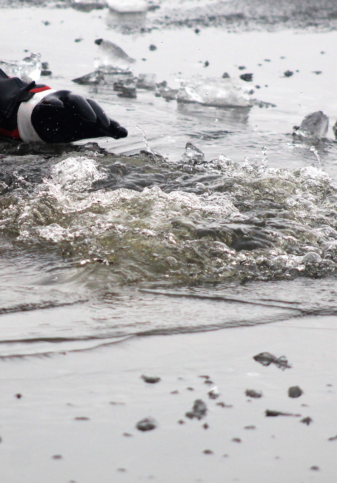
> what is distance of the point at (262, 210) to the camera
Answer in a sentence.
The point at (262, 210) appears at a camera distance of 1.33m.
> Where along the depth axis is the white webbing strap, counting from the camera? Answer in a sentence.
The z-distance from the camera to the white webbing strap is 1.51m.
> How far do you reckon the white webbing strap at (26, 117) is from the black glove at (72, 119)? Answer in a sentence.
The white webbing strap at (26, 117) and the black glove at (72, 119) sit about 0.10m from each other.
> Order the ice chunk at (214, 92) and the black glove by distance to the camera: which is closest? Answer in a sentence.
Between the ice chunk at (214, 92) and the black glove, the lens is nearest to the black glove.
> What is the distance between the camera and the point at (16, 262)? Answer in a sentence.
The camera is separated from the point at (16, 262) by 1.18m.
